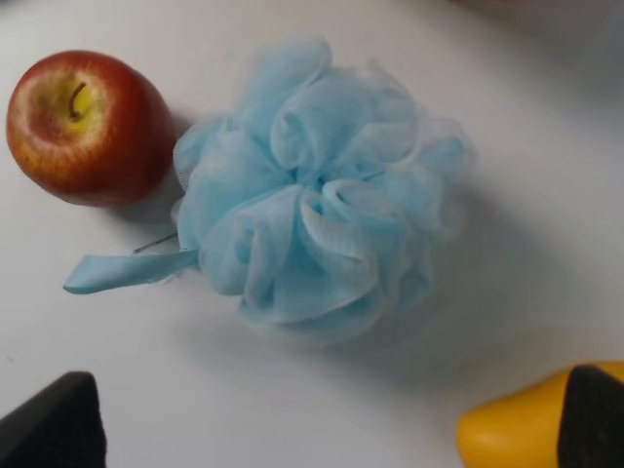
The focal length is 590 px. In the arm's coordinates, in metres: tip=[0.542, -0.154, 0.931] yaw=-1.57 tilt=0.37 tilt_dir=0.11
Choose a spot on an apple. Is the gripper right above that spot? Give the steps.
Apple: pixel (88, 127)
Going straight down, the gripper lands at: (333, 302)
Offset right in the image ~ -0.114 m
Offset up in the image ~ 0.078 m
Image right, in the arm's axes = (cos(yaw), sin(yaw)) = (cos(-1.57), sin(-1.57)) = (0.001, -1.000)
Image up, in the arm's axes = (-sin(yaw), cos(yaw)) = (1.000, 0.001)
Move = offset right * image right + offset up * image up = -0.114 * (0.001, -1.000) + 0.078 * (1.000, 0.001) = (0.078, 0.114) m
Goal = tip + move = (0.542, -0.154) + (0.078, 0.114) = (0.620, -0.040) m
Length of the move = sqrt(0.078**2 + 0.114**2) = 0.138 m
Lined up (within 0.02 m)? 0.138 >= 0.02, so no
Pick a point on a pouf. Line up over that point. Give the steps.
Pouf: pixel (317, 194)
Going straight down, the gripper lands at: (333, 302)
Offset right in the image ~ -0.006 m
Offset up in the image ~ 0.045 m
Image right, in the arm's axes = (cos(yaw), sin(yaw)) = (cos(-1.57), sin(-1.57)) = (0.001, -1.000)
Image up, in the arm's axes = (-sin(yaw), cos(yaw)) = (1.000, 0.001)
Move = offset right * image right + offset up * image up = -0.006 * (0.001, -1.000) + 0.045 * (1.000, 0.001) = (0.045, 0.006) m
Goal = tip + move = (0.542, -0.154) + (0.045, 0.006) = (0.587, -0.148) m
Length of the move = sqrt(0.045**2 + 0.006**2) = 0.045 m
Already lined up (within 0.02 m)? 0.045 >= 0.02, so no
